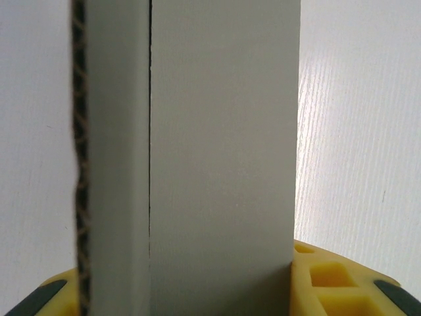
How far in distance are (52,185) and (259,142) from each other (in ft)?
0.464

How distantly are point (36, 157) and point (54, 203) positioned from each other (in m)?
0.029

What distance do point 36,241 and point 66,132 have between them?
0.068 meters

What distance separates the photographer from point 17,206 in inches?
5.96

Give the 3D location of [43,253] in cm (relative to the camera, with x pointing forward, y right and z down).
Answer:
(15.5, -10.0, 5.8)

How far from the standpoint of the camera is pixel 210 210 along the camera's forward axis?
63 mm

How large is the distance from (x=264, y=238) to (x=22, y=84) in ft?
0.532

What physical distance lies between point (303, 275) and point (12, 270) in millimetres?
171

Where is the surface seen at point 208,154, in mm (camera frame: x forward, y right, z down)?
(62, 0, -1)

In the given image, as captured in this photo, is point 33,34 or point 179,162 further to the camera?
point 33,34

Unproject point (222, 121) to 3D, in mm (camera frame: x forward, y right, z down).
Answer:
(62, 3, -9)

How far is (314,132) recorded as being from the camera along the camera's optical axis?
181 millimetres

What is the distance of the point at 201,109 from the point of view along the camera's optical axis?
6.1 centimetres

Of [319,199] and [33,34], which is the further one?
[319,199]

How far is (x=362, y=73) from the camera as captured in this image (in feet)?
0.610

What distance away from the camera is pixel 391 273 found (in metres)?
0.197

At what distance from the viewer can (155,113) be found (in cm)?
6.0

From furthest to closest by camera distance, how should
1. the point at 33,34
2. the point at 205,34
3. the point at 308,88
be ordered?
the point at 308,88 > the point at 33,34 > the point at 205,34

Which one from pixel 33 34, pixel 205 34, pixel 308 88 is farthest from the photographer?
pixel 308 88

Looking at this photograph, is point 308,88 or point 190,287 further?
point 308,88

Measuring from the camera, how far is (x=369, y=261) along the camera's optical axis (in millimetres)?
193

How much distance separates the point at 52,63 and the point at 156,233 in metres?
0.141

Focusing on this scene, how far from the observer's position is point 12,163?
150 millimetres
